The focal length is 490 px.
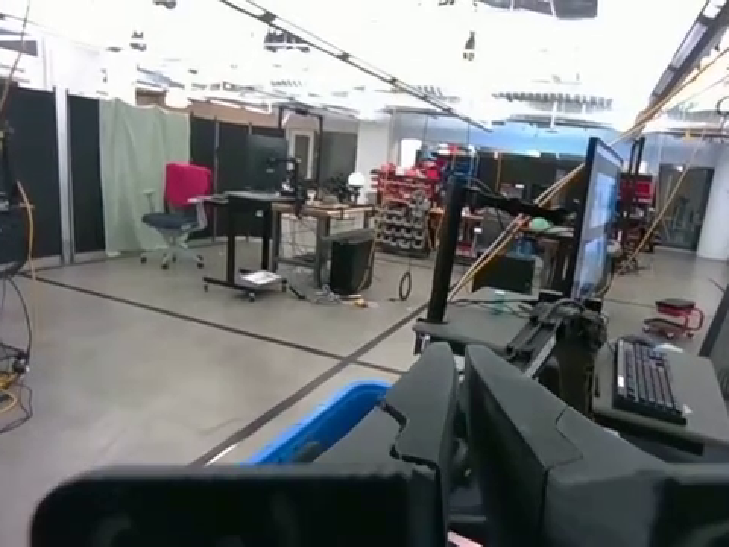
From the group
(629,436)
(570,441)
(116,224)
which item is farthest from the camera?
(116,224)

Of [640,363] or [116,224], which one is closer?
[640,363]

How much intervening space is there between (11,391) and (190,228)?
9.235 ft

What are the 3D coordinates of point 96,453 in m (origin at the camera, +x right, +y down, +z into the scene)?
(-1.097, 0.742, 2.123)

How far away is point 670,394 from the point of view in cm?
110.2

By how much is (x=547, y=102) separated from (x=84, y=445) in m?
5.059

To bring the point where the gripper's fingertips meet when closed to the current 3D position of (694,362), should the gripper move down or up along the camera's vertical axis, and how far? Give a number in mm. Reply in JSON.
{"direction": "down", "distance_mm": 244}

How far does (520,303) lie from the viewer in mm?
1547

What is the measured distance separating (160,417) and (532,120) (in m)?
4.650

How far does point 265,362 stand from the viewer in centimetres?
296.7

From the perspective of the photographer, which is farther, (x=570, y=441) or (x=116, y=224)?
(x=116, y=224)

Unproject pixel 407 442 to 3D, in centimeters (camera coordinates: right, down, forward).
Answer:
(0.6, 2.2, 6.2)

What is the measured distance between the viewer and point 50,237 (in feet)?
15.717

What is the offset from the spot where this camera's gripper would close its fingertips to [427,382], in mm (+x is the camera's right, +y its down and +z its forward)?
(-10, -1, -24)

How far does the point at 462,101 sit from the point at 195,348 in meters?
3.889

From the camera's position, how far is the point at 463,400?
0.312 feet

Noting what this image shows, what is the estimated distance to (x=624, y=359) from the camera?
1276mm

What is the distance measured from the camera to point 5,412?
7.753ft

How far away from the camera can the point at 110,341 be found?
3.131m

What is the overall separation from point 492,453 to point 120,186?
574.7 centimetres

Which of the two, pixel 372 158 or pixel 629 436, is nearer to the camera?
pixel 629 436

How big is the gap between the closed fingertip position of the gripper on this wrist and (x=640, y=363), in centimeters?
138.7

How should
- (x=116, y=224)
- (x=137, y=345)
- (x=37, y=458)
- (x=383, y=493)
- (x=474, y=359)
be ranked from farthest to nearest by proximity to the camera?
(x=116, y=224) → (x=137, y=345) → (x=37, y=458) → (x=474, y=359) → (x=383, y=493)

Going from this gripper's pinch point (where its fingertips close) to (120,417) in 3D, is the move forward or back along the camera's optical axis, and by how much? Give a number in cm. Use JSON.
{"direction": "forward", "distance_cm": 226.4}

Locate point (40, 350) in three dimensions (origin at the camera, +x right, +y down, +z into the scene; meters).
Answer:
(-1.835, 0.438, 2.973)

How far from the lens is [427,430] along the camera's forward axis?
0.215 feet

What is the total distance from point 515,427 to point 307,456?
61.9 cm
